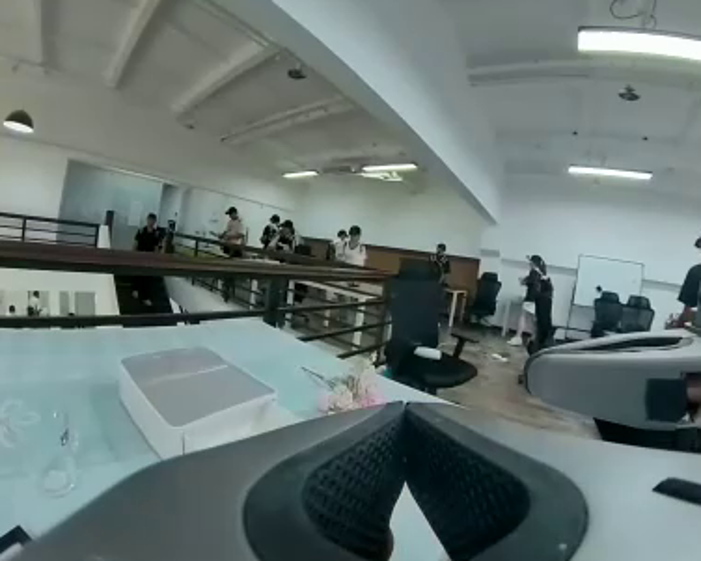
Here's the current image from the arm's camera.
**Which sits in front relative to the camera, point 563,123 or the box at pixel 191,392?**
box at pixel 191,392

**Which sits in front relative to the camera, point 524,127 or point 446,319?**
point 524,127

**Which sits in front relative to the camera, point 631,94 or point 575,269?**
point 631,94

